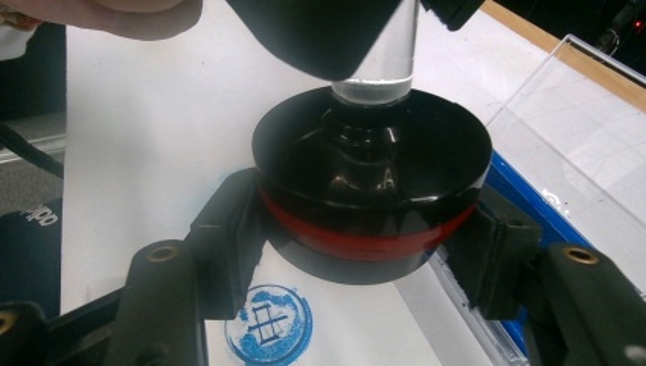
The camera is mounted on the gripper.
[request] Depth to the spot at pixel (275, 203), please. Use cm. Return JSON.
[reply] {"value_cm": 8.0}
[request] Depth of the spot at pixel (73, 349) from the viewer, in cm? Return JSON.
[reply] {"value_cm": 6.0}
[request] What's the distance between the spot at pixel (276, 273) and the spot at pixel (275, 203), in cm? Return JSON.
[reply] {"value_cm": 11.3}
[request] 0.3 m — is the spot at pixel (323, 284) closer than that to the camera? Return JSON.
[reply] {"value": true}
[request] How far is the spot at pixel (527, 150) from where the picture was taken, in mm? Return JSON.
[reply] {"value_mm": 273}
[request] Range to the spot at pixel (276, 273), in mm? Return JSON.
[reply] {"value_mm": 183}
